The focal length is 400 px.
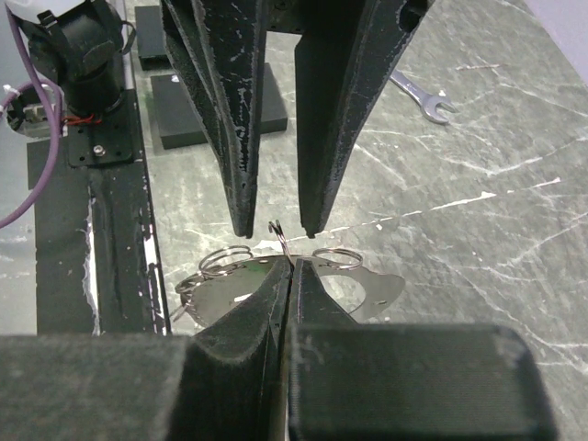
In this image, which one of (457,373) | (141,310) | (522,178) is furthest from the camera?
(522,178)

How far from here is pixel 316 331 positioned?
0.114 ft

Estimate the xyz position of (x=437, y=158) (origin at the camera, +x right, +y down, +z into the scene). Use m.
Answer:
(0.198, -0.085, 0.538)

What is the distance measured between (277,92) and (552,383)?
47.7 cm

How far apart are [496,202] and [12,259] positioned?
571mm

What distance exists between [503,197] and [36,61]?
56.9 cm

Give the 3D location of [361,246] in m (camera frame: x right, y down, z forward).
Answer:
(0.080, 0.031, 0.469)

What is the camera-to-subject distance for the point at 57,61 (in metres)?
0.401

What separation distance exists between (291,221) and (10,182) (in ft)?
1.047

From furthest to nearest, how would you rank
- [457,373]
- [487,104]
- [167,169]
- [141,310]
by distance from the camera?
[487,104] > [167,169] > [141,310] > [457,373]

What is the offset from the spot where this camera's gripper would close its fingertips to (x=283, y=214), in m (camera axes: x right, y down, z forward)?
(-0.013, -0.025, 0.327)

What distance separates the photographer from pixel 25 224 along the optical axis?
17.21 inches

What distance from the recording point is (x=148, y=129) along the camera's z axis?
51.1 cm

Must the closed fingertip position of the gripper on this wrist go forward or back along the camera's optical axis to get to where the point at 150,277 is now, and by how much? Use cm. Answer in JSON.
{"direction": "forward", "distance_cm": 28.0}

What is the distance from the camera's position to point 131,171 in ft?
1.577

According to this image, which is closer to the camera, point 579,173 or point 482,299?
point 482,299

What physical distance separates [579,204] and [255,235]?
1.460ft

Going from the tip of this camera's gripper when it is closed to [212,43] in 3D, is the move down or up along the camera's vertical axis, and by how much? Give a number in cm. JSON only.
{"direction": "up", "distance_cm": 6.2}

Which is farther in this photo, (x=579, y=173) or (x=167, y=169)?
(x=579, y=173)

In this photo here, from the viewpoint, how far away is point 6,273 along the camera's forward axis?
1.356 ft

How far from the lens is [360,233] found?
1.562 feet

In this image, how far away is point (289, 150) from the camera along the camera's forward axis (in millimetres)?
518

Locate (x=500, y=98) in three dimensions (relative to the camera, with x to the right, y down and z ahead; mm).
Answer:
(321, -189, 601)

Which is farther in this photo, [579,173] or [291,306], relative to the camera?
[579,173]

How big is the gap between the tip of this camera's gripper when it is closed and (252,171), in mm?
44

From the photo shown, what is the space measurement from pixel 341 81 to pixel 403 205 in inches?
15.96

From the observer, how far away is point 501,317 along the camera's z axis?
1.468 ft
